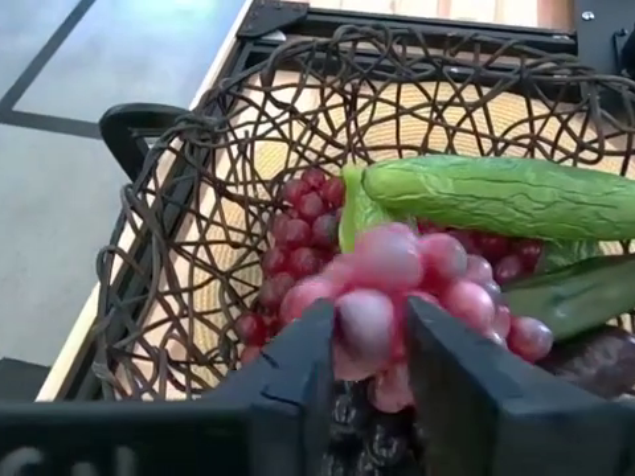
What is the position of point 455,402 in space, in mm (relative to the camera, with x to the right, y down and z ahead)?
(24, 28, 72)

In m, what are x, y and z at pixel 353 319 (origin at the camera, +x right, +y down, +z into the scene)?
(0.009, 0.021, 0.109)

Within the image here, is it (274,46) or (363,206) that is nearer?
(363,206)

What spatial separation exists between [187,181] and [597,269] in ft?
0.908

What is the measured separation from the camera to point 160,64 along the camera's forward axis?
1754 millimetres

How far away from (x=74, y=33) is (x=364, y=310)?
2.279m

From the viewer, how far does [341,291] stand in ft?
0.413

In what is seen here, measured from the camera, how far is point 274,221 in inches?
11.45

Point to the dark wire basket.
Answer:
[204, 226]

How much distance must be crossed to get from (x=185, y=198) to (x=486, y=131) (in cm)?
24.5

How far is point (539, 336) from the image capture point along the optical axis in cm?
18.9

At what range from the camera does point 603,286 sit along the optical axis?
0.212 m

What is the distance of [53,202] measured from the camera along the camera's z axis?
4.707 feet

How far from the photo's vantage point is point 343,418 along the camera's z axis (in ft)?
0.614

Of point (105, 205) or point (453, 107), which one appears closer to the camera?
point (453, 107)

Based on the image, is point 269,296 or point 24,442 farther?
point 269,296

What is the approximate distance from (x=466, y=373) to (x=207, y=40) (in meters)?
2.004

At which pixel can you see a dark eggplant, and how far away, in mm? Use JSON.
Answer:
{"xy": [599, 360], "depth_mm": 202}

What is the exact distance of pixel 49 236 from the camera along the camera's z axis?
4.498 feet
